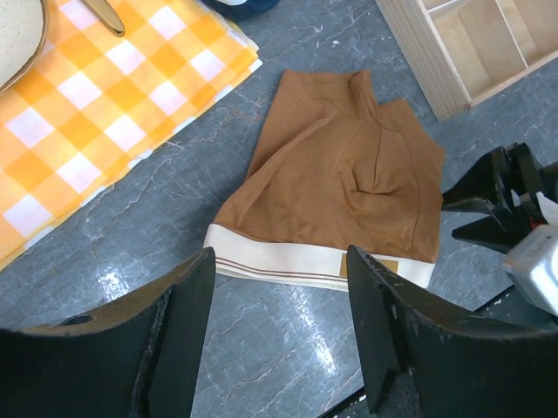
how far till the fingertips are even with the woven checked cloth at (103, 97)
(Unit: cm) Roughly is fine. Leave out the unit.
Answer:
18
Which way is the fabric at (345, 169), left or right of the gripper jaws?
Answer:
right
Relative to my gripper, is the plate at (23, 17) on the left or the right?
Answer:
left
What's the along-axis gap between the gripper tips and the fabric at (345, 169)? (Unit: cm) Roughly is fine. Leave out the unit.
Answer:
18
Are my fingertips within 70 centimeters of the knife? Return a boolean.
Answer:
True
